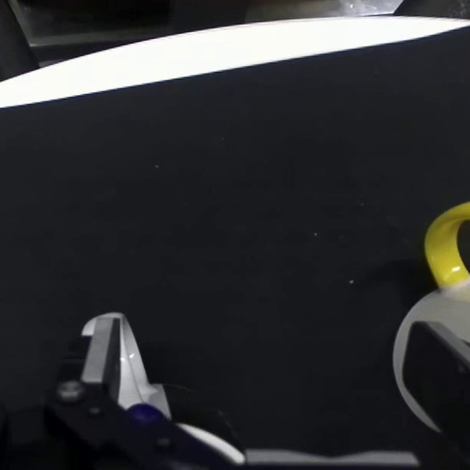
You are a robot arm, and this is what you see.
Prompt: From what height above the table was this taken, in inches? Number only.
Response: 11.0

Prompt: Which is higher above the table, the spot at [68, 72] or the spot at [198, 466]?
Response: spot at [198, 466]

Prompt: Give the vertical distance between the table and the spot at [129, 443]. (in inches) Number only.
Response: 7.2

